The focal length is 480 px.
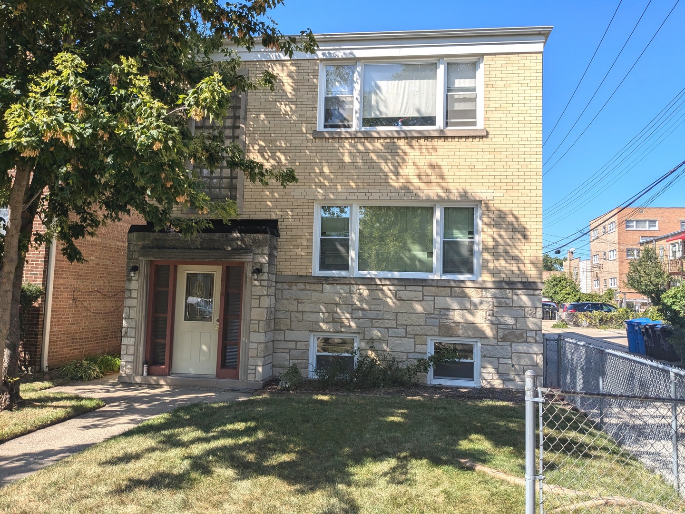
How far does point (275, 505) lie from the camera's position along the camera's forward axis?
4.11 metres

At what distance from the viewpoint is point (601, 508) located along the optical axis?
4.00 meters

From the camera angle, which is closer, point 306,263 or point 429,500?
point 429,500

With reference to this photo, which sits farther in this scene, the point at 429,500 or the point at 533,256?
the point at 533,256

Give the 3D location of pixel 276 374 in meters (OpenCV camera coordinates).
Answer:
(-1.31, 2.32, 9.49)

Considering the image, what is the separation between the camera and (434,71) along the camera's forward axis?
31.7 ft

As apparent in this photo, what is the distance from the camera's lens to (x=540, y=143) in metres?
9.14

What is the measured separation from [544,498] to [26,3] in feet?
25.0

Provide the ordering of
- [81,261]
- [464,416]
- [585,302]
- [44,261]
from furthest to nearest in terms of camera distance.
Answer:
[585,302] > [44,261] > [81,261] > [464,416]

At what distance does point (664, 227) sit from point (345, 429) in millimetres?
59206

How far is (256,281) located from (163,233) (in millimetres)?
2063

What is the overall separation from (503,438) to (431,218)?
15.5 ft

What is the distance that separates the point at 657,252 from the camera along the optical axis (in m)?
38.0

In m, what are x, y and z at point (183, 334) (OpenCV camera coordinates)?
(-3.13, 1.53, 9.47)

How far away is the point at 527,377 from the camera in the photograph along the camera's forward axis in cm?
313

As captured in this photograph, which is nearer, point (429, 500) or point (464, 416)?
point (429, 500)

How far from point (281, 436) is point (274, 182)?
544 cm

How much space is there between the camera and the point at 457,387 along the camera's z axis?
9062mm

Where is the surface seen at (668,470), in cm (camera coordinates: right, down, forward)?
(319, 209, 470)

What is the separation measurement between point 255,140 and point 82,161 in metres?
4.63

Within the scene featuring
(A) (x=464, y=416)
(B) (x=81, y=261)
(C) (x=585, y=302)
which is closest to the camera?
(A) (x=464, y=416)

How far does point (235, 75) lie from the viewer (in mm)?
8180

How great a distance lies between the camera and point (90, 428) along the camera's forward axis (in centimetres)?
632
